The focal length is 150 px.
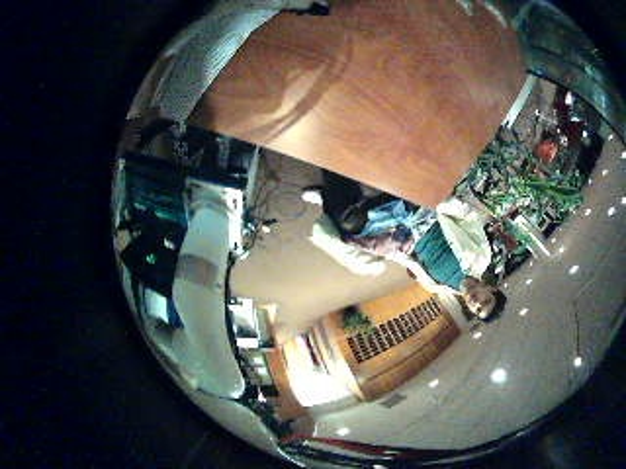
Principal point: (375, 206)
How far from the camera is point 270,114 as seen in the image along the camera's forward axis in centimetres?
13.0

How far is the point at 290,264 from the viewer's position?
150.6 cm

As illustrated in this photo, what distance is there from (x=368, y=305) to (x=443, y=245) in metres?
4.29

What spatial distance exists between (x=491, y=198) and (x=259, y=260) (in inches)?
83.59

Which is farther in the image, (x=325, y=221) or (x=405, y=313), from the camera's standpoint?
(x=405, y=313)

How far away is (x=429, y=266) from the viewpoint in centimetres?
82.1

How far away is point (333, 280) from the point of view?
221.0 centimetres

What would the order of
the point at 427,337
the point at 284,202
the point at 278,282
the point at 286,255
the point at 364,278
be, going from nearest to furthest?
the point at 284,202 → the point at 286,255 → the point at 278,282 → the point at 364,278 → the point at 427,337

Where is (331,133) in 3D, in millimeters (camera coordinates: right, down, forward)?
(-59, -98, 181)

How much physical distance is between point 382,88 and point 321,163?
0.443 feet

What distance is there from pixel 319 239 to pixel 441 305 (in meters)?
6.02

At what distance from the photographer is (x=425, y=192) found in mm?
359

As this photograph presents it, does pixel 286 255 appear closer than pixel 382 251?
No

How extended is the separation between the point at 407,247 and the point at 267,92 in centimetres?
76.3

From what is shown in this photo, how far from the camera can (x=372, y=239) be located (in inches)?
22.57

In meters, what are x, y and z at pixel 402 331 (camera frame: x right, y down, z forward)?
(0.874, 4.130, 3.879)

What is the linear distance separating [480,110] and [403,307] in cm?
530.2

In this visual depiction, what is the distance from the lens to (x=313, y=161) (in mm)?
195

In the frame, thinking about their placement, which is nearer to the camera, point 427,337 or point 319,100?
point 319,100

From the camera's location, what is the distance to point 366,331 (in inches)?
130.51

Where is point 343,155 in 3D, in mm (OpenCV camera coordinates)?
(-48, -76, 209)

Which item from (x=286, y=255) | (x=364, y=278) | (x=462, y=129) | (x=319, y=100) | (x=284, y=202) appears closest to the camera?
(x=319, y=100)

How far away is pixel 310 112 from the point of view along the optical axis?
0.15 metres
